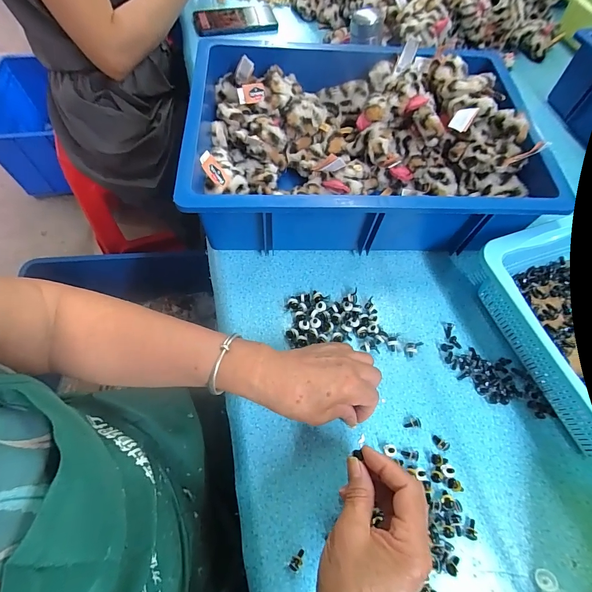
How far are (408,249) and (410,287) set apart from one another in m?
0.060

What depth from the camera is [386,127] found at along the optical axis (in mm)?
495

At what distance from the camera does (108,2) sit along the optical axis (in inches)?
21.32

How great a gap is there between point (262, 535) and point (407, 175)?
0.480 m

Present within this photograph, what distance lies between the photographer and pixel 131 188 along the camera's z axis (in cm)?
86.8

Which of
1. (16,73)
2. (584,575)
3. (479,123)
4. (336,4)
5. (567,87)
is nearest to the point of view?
(584,575)

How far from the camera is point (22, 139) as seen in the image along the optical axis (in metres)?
1.208

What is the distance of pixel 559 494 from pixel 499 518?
0.234ft

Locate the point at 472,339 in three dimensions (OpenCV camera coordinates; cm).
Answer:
(22.0, 5.3, 42.3)

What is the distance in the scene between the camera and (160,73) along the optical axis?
0.754 metres

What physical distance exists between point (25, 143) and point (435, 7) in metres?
1.362

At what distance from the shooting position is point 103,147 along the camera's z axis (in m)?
0.759

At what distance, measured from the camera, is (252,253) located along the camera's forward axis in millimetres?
464

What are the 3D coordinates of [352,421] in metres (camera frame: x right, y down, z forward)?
(0.060, 0.133, 0.361)

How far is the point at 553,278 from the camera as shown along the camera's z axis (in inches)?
18.01

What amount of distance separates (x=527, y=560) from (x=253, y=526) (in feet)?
0.853

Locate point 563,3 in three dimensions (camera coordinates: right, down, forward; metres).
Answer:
(0.606, -0.662, 0.770)

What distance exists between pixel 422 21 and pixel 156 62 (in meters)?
0.543

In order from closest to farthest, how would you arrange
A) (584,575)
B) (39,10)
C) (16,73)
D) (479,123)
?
(584,575), (479,123), (39,10), (16,73)

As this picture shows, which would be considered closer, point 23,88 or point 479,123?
point 479,123

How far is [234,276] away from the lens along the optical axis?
1.474 ft

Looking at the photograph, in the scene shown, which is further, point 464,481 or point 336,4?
point 336,4
